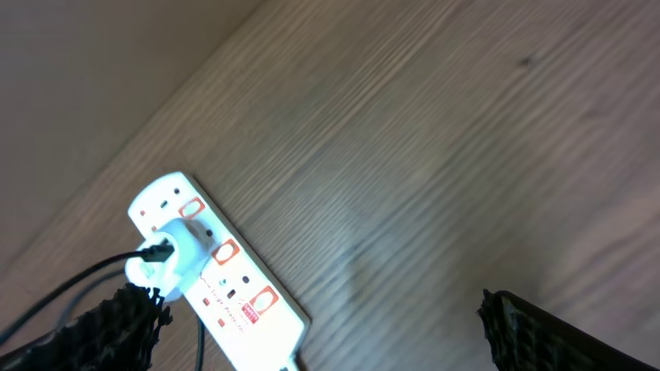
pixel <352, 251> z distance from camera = 0.291 m
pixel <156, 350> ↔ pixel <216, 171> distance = 0.180 m
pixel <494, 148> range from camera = 0.280 m
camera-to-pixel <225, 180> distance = 0.333 m
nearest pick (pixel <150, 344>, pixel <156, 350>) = pixel <150, 344>
